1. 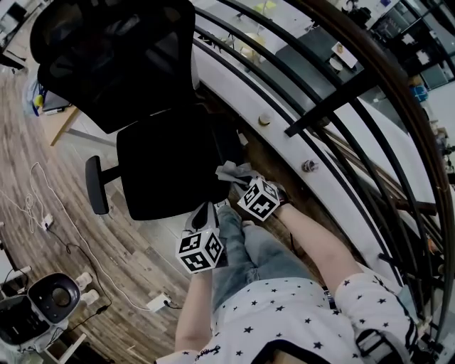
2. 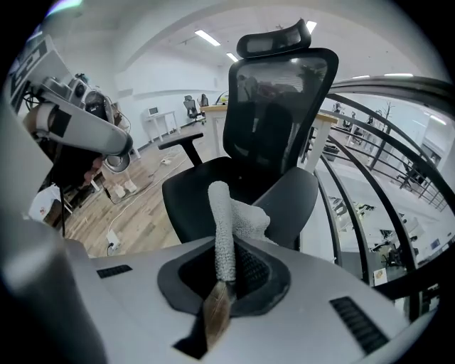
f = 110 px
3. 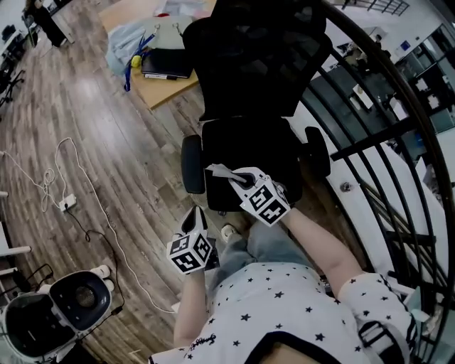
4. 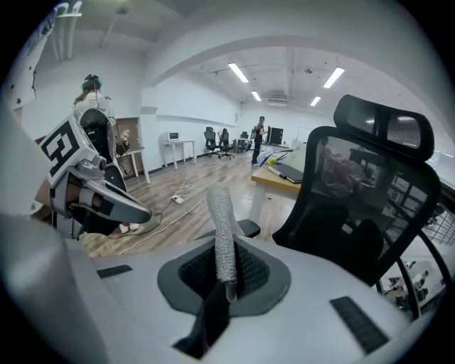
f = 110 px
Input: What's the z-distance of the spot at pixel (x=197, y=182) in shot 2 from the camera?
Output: Somewhere near 0.502 m.
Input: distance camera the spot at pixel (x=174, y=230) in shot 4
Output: It's about 1.032 m away.
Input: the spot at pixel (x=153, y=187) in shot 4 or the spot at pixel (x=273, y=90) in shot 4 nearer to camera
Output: Going with the spot at pixel (x=153, y=187) in shot 4.
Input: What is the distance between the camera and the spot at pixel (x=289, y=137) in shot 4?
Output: The depth is 4.786 m.
